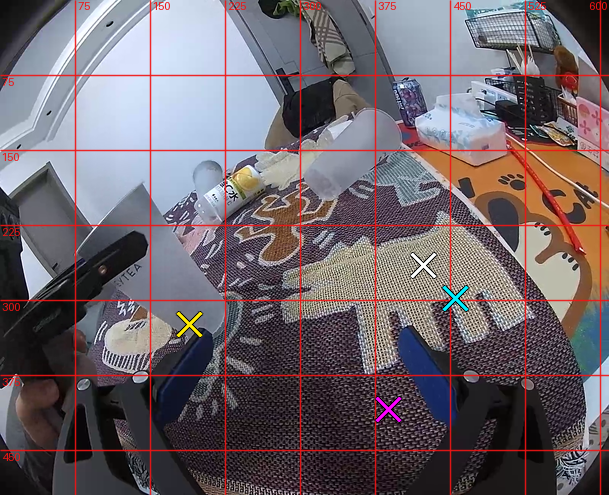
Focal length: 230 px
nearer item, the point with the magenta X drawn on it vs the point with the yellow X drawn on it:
The point with the magenta X drawn on it
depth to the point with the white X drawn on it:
7 inches
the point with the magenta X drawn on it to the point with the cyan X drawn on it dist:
3 inches
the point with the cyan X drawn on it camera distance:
5 inches
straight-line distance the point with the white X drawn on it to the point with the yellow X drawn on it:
8 inches
